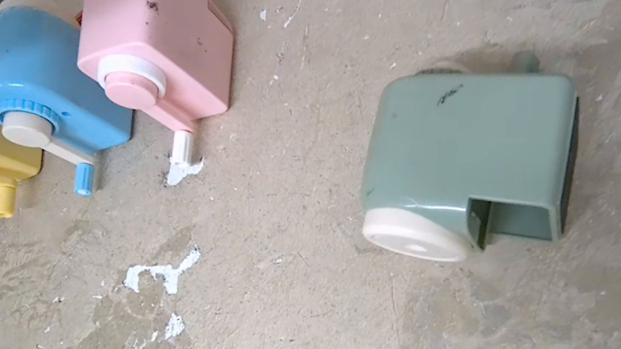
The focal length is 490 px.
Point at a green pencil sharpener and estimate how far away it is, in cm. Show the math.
Pixel: (471, 167)
Edge pixels: (365, 167), (573, 167)
Size in pixels = 573 − 365 = 208 px
True size ≈ 8.0 cm
Distance from the camera = focal length × true size / size in pixels = 490 × 8.0 / 208 = 18.8 cm
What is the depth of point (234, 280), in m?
0.29
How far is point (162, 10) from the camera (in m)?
0.26
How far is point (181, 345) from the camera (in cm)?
29.5
